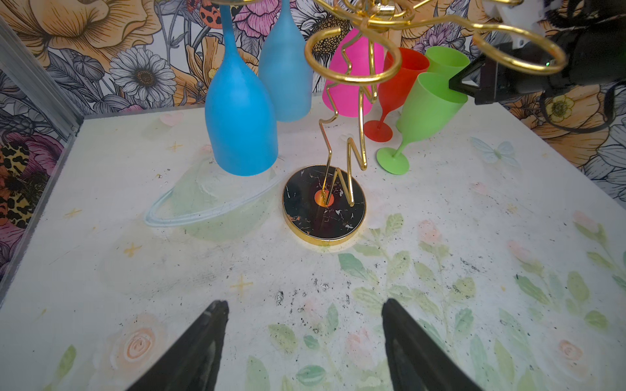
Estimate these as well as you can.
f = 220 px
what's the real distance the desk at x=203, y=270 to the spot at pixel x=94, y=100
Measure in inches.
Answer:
19.8 in
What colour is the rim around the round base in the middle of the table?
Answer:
The rim is gold.
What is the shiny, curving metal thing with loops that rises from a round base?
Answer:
a wire rack or stand
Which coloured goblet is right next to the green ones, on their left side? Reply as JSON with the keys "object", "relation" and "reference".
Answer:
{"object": "red goblet", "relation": "next to", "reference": "green goblets"}
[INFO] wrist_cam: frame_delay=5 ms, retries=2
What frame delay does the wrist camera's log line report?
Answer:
5 ms
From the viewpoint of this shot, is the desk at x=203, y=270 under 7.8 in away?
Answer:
no
